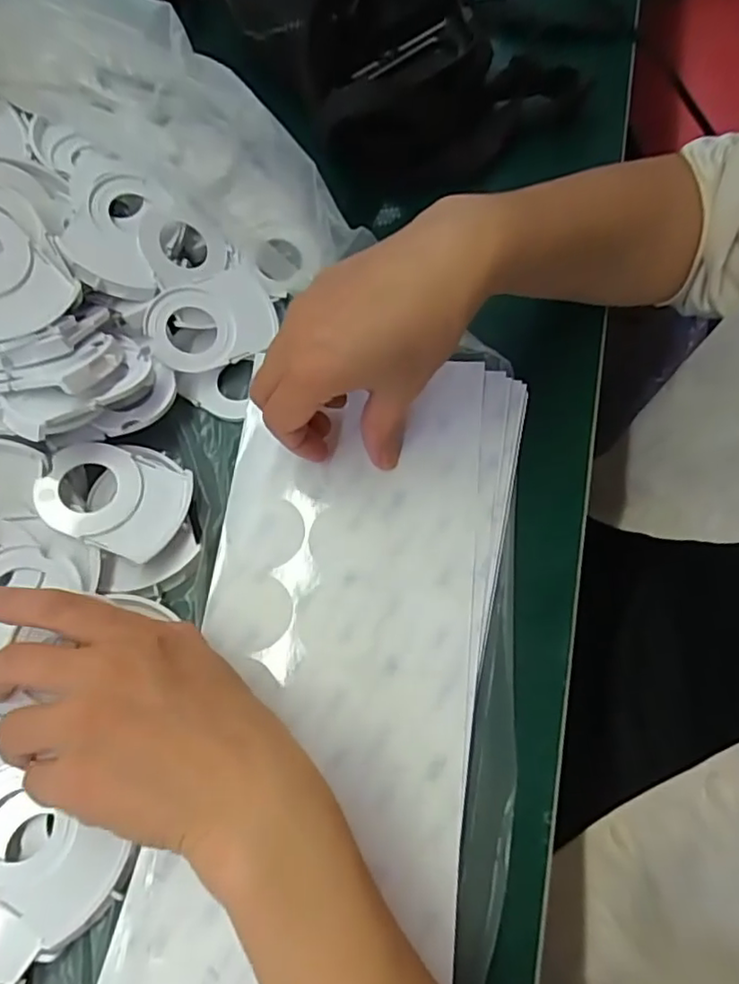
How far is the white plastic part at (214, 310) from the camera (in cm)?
37.3
